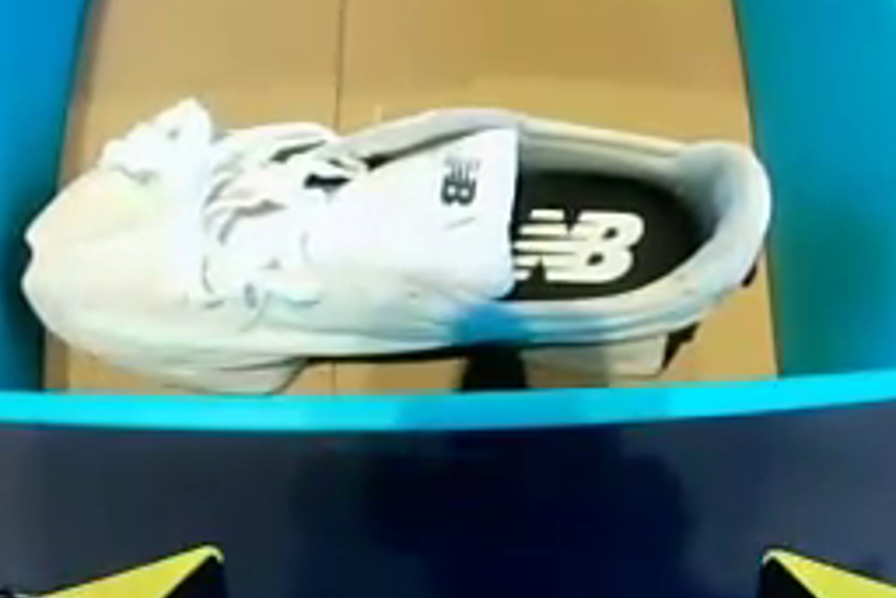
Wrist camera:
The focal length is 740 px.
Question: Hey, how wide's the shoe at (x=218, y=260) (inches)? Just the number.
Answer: 3.0

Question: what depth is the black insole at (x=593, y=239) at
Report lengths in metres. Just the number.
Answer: 0.288

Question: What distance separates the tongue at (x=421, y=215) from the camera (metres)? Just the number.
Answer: 0.217

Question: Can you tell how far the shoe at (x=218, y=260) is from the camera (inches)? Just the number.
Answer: 9.2

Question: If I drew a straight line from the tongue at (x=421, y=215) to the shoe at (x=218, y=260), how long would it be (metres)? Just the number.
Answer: 0.074

